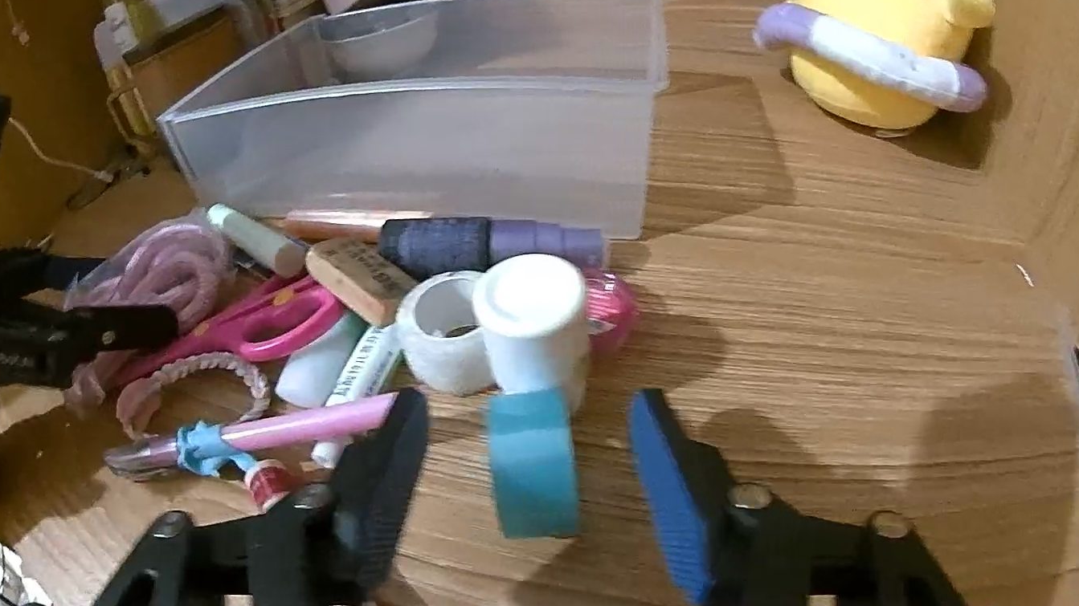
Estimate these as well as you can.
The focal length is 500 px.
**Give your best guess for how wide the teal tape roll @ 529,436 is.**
0.019 meters.

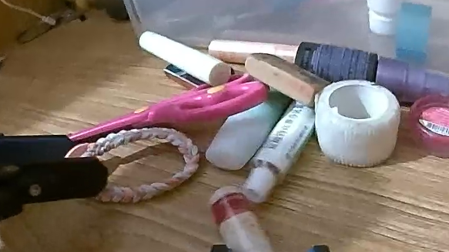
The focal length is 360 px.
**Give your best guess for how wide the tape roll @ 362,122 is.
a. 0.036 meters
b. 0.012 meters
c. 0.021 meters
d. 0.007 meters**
a. 0.036 meters

